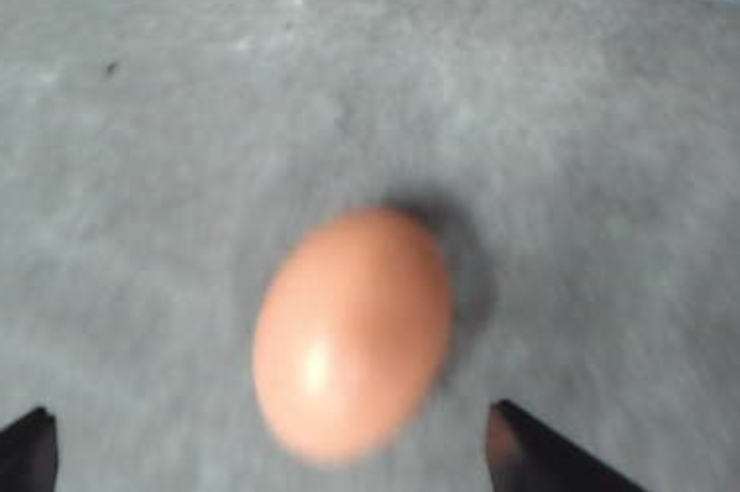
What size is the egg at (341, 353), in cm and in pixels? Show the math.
True span: about 6.0 cm
Edges: (293, 451), (409, 218)
Span in pixels = sqrt((409 - 293)^2 + (451 - 218)^2) = 260 px
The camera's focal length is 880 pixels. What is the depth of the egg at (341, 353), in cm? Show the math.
Depth = focal length * true span / span in pixels = 880 * 6.0 / 260 = 20.3 cm
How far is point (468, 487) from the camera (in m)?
0.212
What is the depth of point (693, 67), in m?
0.215
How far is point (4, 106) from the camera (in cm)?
27.8
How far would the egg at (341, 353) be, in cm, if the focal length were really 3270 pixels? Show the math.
Depth = focal length * true span / span in pixels = 3270 * 6.0 / 260 = 75.5 cm
